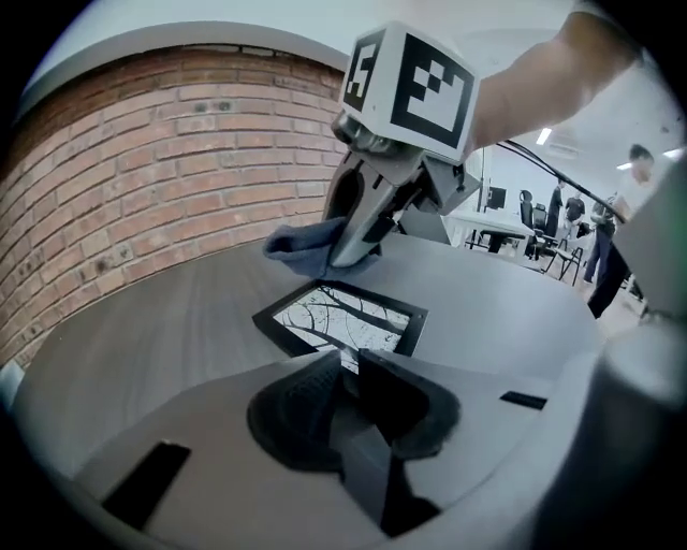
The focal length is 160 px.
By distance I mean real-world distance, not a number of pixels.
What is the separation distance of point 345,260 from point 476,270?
277 mm

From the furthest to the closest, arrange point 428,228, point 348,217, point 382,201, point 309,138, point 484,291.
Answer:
point 428,228, point 309,138, point 484,291, point 348,217, point 382,201

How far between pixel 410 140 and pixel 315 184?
0.587 meters

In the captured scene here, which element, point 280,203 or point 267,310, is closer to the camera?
point 267,310

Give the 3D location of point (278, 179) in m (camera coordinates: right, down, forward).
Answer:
(-0.225, -0.311, 0.477)

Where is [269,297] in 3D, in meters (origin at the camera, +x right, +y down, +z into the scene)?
(-0.107, 0.034, 0.215)

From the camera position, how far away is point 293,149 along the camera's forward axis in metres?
0.469

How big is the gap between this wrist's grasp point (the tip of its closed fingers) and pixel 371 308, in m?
0.070

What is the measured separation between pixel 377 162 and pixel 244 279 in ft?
0.899

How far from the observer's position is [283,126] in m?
0.414

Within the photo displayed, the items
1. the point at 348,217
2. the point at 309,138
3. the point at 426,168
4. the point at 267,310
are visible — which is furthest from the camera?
the point at 309,138

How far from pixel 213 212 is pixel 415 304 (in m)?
0.554

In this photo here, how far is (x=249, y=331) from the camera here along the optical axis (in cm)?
15.7

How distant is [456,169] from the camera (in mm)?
93

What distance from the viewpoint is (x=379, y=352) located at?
101 millimetres

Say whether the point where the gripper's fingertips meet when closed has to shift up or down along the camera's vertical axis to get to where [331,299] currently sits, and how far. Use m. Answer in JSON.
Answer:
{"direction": "up", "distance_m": 0.021}

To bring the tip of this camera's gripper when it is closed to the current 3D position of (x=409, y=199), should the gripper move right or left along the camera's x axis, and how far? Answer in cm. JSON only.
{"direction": "right", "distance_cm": 4.2}

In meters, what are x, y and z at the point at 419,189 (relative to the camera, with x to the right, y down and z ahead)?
(0.057, -0.065, 0.112)

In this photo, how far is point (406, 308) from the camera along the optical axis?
171 millimetres

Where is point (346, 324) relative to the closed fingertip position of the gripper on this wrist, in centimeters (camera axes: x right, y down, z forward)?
(-0.8, -0.2, 4.6)

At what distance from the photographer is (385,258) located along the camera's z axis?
327mm

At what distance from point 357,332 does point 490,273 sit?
291 mm

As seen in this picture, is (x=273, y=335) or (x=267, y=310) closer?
(x=273, y=335)

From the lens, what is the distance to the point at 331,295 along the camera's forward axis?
0.199m

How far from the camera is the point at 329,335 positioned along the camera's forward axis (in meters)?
0.143

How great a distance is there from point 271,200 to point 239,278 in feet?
1.108

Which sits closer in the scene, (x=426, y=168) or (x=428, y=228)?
(x=426, y=168)
